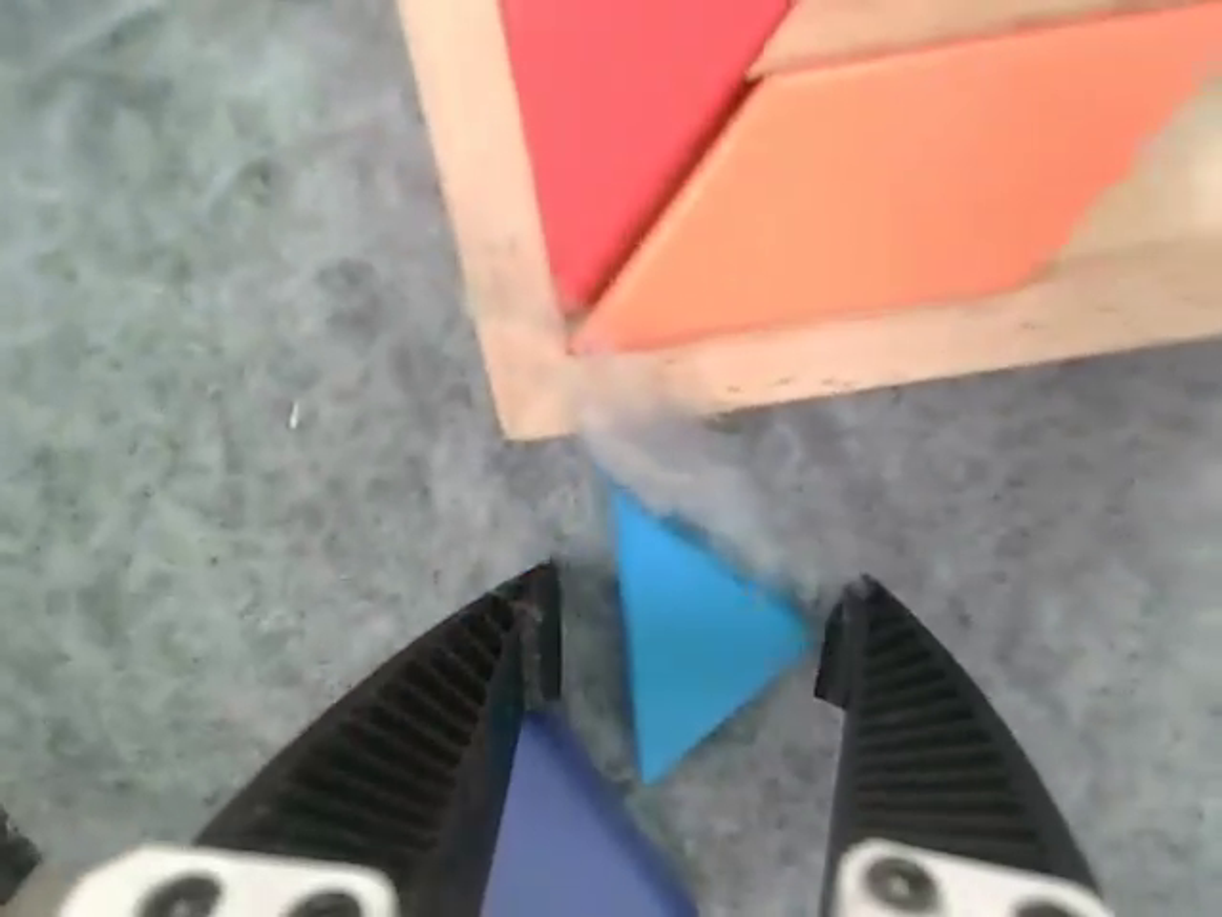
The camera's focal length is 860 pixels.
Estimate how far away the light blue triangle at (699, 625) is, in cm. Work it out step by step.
Actual size: about 2.4 cm
Endpoints: (626, 633), (797, 616)
Size in the image = sqrt((797 - 626)^2 + (633 - 616)^2) = 172 px
Depth = focal length * actual size / size in the image = 860 * 2.4 / 172 = 12.0 cm
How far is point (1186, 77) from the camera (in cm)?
8.7
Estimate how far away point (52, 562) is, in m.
0.118
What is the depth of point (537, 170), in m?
0.088
